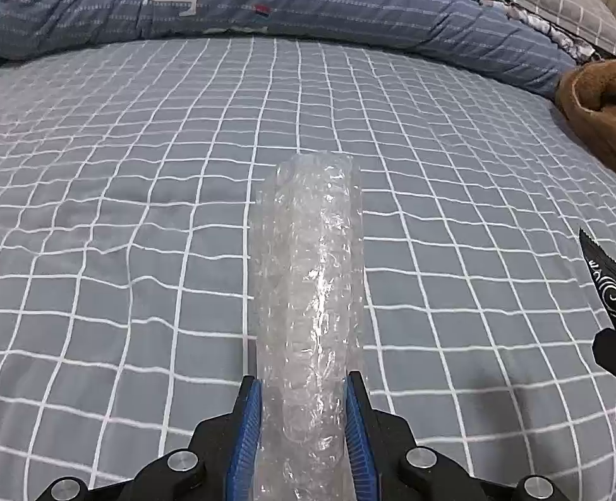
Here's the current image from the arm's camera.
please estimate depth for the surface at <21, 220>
About 32.1 centimeters from the camera.
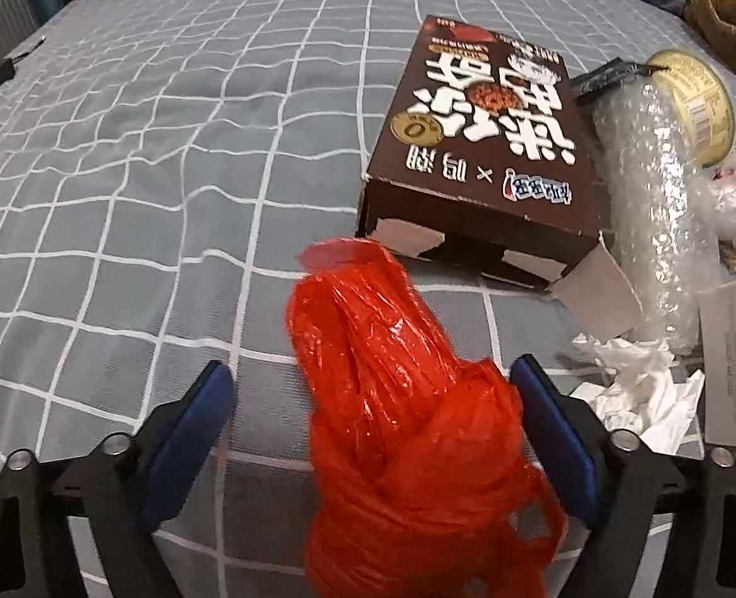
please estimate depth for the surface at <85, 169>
About 19.1 centimeters from the camera.
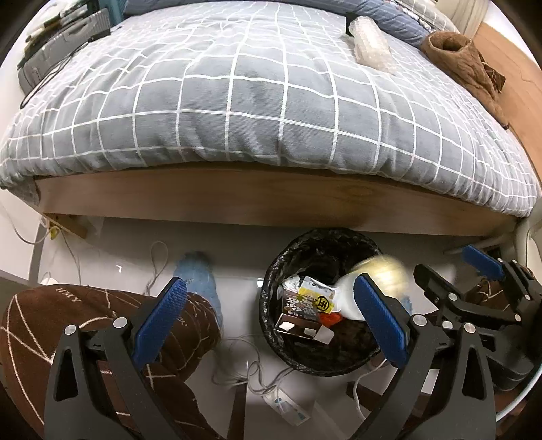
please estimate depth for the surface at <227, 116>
About 10.7 centimeters from the camera.
